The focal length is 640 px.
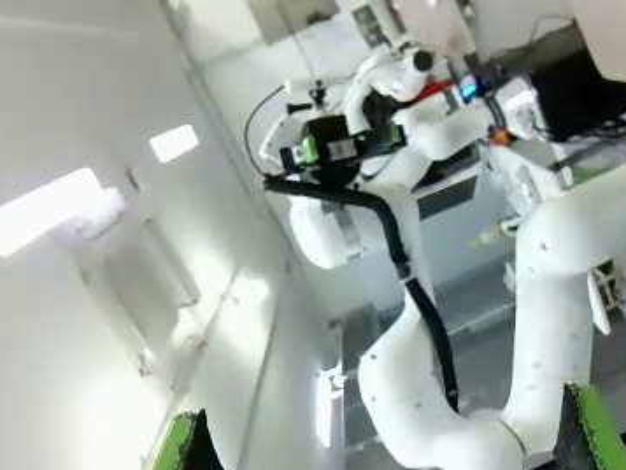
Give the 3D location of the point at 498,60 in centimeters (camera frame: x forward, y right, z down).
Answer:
(212.5, 64.6, -62.1)

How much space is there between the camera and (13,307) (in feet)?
7.223

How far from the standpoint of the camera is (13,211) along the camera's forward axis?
7.975 ft

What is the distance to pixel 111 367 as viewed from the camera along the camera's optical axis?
257.1 centimetres

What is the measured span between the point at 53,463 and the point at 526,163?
1941mm

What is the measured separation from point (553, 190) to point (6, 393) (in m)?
1.942

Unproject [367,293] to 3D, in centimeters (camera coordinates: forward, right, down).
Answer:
(585.7, 50.0, 54.2)

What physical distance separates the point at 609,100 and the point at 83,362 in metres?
2.152

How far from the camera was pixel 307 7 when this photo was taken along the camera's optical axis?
206.05 inches

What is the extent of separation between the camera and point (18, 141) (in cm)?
269.2

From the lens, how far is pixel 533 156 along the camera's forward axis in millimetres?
2048

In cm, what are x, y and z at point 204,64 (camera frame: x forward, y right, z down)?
(536.0, -95.5, -148.3)

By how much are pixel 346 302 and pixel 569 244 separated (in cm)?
515.9

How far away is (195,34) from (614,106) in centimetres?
418.8

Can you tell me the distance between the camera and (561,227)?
764mm

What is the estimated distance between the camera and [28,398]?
206.1 centimetres

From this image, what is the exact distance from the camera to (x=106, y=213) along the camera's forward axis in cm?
308.0
